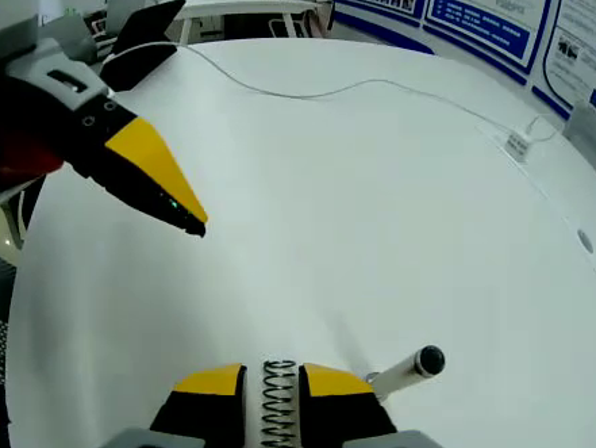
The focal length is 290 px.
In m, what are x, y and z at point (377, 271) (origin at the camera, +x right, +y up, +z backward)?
(0.051, -0.030, -0.174)

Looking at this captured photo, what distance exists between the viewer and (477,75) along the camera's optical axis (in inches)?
28.24

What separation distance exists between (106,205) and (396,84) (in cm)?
45.2

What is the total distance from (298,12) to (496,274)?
2110mm

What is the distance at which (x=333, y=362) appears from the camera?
0.13 m

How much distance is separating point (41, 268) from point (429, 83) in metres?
0.64

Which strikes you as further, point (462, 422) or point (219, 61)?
point (219, 61)

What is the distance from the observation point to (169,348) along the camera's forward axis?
0.12 m

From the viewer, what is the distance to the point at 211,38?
320.1cm

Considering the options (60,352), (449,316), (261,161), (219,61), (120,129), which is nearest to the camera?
(120,129)

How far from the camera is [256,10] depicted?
1519 mm

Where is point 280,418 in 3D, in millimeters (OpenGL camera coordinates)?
(-6, -90, -110)

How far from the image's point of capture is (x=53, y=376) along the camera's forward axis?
0.10 m

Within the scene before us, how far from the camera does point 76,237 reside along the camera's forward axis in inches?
6.24

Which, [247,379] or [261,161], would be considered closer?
[247,379]

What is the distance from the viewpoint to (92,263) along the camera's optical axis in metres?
0.15

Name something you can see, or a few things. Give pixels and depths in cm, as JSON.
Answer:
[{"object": "spring", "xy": [279, 417], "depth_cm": 11.1}]

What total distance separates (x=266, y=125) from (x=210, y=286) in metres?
0.18
